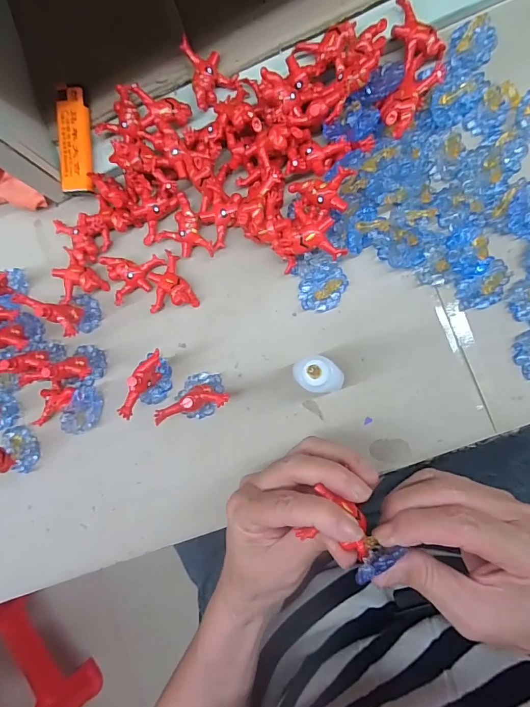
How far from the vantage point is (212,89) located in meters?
0.303

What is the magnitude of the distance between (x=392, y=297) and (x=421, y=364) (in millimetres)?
53

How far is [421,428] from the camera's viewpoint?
0.288 m

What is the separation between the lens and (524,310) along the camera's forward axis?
279 millimetres

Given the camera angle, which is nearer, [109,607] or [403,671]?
[403,671]

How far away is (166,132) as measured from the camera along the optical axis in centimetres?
29.6

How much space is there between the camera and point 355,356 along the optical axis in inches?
11.74

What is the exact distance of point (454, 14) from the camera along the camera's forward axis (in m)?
0.286

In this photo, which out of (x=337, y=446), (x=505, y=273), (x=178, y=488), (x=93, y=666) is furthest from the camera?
(x=93, y=666)

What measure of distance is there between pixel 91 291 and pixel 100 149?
0.114 metres

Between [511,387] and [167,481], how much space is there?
0.852ft

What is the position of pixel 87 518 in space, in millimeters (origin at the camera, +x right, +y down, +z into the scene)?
(-142, 132, 324)

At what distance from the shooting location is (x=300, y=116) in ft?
0.946

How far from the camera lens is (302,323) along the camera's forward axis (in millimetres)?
305

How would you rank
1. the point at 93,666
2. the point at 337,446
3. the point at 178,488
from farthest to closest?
the point at 93,666 > the point at 178,488 > the point at 337,446

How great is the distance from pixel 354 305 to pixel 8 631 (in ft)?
3.725

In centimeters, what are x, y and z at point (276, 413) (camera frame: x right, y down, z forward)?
(0.9, 4.5, 30.4)

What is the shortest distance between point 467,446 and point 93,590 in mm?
1168

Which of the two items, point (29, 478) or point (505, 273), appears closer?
point (505, 273)

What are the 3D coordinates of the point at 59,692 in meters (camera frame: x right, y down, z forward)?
(-0.477, 0.786, 0.937)

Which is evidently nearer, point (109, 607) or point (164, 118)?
point (164, 118)

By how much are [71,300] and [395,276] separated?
25.3 centimetres

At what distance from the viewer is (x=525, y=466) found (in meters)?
0.389
